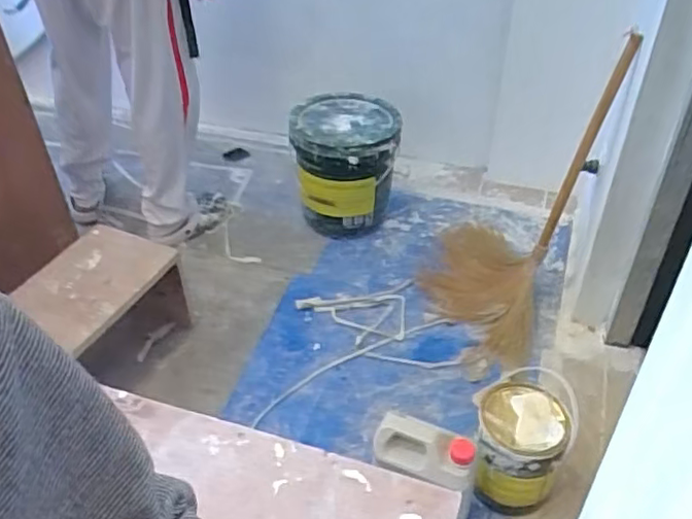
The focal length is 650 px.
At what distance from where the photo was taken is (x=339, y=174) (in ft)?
5.569

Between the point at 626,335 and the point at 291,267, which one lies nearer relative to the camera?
the point at 626,335

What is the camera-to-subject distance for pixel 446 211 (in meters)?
1.981

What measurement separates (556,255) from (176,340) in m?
1.092

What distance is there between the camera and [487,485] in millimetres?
1219

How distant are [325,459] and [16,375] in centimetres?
46.8

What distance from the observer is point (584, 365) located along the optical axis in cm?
153.0

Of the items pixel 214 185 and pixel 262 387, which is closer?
pixel 262 387

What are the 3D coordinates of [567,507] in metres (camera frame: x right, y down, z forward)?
(0.434, 0.484, 1.273)

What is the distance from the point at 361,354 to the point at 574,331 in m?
0.551

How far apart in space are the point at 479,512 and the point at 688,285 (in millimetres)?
756

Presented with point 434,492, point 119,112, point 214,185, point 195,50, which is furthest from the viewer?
point 214,185

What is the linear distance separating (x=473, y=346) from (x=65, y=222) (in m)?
0.975

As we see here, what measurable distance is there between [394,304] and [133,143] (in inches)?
32.98

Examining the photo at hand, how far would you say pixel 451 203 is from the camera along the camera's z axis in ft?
6.608

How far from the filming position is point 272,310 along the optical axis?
1.639 meters

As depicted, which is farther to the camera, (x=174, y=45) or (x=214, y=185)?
(x=214, y=185)

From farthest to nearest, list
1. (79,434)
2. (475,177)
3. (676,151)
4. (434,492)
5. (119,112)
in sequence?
(475,177)
(119,112)
(676,151)
(434,492)
(79,434)

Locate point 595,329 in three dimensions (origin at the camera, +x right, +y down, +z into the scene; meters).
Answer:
(0.629, 0.175, 1.640)

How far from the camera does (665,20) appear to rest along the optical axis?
1.254 m

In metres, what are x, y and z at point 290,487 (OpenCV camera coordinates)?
(-0.055, 0.226, 0.645)

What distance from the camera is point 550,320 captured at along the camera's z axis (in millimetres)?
1675

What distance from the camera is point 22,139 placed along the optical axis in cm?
131.3
